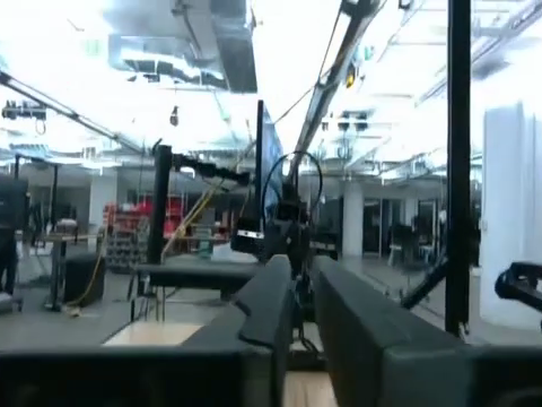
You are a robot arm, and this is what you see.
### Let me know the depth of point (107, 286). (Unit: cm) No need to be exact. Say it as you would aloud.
Three hundred eighty-three centimetres.

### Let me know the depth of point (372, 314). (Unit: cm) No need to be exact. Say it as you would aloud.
Seven centimetres.

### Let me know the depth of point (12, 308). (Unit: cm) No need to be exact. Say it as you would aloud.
Three hundred eleven centimetres.

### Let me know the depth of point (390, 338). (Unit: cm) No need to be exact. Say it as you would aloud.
Six centimetres.

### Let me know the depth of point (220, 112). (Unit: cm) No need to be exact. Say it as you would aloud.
Four hundred thirty-four centimetres.

